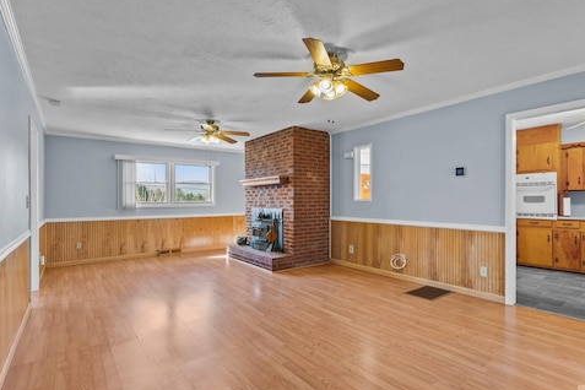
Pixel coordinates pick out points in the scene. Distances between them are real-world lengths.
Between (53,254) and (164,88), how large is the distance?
14.4 ft

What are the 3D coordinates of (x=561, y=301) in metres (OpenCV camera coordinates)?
(3.26, 1.28, 3.59)

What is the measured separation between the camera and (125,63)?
310 cm

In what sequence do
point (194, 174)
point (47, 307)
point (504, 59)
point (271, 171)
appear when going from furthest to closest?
point (194, 174) > point (271, 171) > point (47, 307) > point (504, 59)

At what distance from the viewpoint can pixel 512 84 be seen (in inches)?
137

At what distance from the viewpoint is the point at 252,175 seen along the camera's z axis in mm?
6859

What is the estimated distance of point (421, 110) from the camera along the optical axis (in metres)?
4.50

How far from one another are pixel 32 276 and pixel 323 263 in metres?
4.39

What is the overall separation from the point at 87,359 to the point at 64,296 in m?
2.16

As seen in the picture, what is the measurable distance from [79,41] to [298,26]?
5.99 feet

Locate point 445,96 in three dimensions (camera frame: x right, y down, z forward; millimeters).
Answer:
(1999, -1278, 3947)

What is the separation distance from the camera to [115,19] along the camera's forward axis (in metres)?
2.37

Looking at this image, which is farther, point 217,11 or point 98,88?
point 98,88

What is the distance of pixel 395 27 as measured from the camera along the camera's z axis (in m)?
2.35

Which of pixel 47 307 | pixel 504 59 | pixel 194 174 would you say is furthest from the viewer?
pixel 194 174

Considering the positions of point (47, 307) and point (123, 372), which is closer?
point (123, 372)

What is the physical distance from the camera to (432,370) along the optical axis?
221 centimetres

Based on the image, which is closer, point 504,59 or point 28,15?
point 28,15

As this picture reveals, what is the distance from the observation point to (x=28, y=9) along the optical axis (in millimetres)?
2280

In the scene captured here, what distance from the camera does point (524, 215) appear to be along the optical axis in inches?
219

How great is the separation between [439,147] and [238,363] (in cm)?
368

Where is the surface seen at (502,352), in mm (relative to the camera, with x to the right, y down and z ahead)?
(1704, 1274, 2433)

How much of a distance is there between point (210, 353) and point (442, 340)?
198cm
